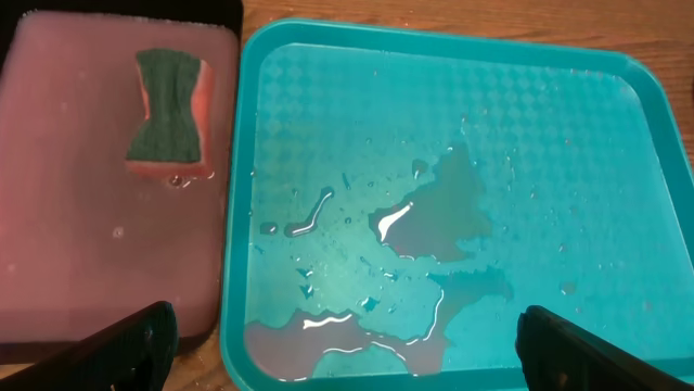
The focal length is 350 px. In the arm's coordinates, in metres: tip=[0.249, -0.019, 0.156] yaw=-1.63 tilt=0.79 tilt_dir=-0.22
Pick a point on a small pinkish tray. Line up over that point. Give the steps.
Small pinkish tray: pixel (88, 250)
Where the gripper would land: (309, 316)
Error right in the image ≈ -0.152 m
Error up in the image ≈ 0.040 m
Image right, in the arm's axes = (cos(yaw), sin(yaw)) = (cos(-1.63), sin(-1.63)) = (-0.059, -0.998)
Image up, in the arm's axes = (-sin(yaw), cos(yaw)) = (0.998, -0.059)
Move = error right × image right + error up × image up = -0.152 × (-0.059, -0.998) + 0.040 × (0.998, -0.059) = (0.049, 0.149) m
Goal = tip + move = (0.249, -0.019) + (0.049, 0.149) = (0.298, 0.130) m
Distance to move = √(0.049² + 0.149²) = 0.157 m
Already lined up (within 0.02 m)? 0.157 ≥ 0.02, so no
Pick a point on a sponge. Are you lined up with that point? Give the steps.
Sponge: pixel (164, 106)
Where the gripper would land: (309, 316)
Error right in the image ≈ -0.110 m
Error up in the image ≈ 0.139 m
Image right, in the arm's axes = (cos(yaw), sin(yaw)) = (cos(-1.63), sin(-1.63)) = (-0.059, -0.998)
Image up, in the arm's axes = (-sin(yaw), cos(yaw)) = (0.998, -0.059)
Move = error right × image right + error up × image up = -0.110 × (-0.059, -0.998) + 0.139 × (0.998, -0.059) = (0.145, 0.102) m
Goal = tip + move = (0.249, -0.019) + (0.145, 0.102) = (0.394, 0.083) m
Distance to move = √(0.145² + 0.102²) = 0.177 m
Lined up (within 0.02 m)? 0.177 ≥ 0.02, so no
